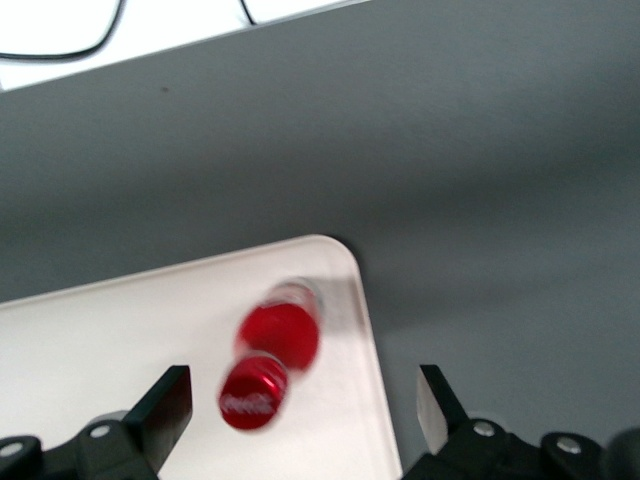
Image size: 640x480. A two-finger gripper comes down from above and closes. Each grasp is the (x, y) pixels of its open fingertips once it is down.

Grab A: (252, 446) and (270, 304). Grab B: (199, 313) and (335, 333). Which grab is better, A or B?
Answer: A

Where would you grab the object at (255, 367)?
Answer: [[214, 355], [307, 395]]

